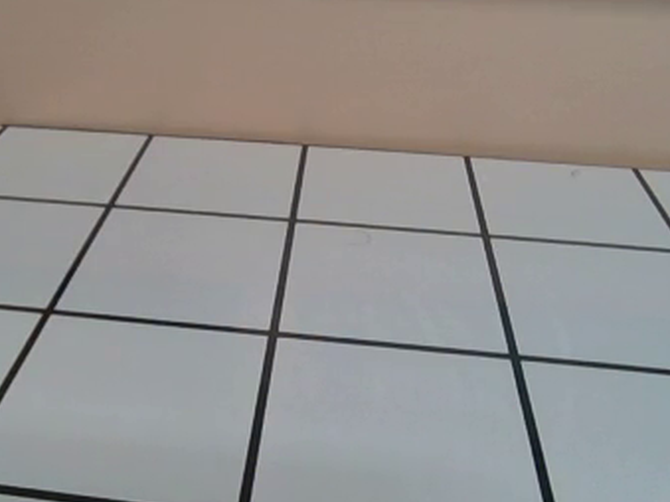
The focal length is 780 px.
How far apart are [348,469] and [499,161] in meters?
0.281

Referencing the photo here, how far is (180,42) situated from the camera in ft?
1.559

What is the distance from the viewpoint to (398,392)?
0.307 meters

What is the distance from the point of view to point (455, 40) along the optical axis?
474mm

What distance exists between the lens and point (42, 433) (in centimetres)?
26.8

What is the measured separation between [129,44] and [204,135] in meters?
0.073

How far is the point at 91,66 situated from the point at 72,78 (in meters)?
0.016

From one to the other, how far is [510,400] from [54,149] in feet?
1.045

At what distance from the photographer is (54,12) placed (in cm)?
46.6

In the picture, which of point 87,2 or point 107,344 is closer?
point 107,344

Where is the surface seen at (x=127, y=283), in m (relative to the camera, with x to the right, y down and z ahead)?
(-0.096, 0.015, 0.355)

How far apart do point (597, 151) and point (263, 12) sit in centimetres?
22.1

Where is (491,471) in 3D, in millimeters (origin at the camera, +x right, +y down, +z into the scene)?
(53, 76, 275)

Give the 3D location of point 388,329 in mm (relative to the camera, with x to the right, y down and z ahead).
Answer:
(22, 34, 341)

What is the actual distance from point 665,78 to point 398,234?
0.194 meters

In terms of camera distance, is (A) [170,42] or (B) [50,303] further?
(A) [170,42]

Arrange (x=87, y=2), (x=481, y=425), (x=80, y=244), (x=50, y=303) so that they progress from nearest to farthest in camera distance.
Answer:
(x=481, y=425) < (x=50, y=303) < (x=80, y=244) < (x=87, y=2)

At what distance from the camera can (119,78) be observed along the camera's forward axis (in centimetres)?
48.6

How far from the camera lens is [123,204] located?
0.419m

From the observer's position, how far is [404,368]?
1.047 ft

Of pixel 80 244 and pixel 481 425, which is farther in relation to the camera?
pixel 80 244

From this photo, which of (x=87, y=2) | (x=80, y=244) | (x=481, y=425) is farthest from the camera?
(x=87, y=2)

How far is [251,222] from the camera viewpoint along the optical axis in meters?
0.413
